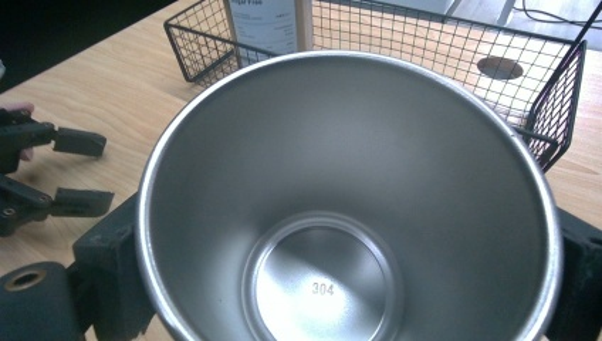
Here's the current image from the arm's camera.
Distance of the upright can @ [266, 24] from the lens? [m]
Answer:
0.283 m
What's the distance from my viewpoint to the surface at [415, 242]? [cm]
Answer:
9.9 cm
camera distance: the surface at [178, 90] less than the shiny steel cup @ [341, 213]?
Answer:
no
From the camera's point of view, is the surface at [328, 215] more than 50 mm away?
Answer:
yes
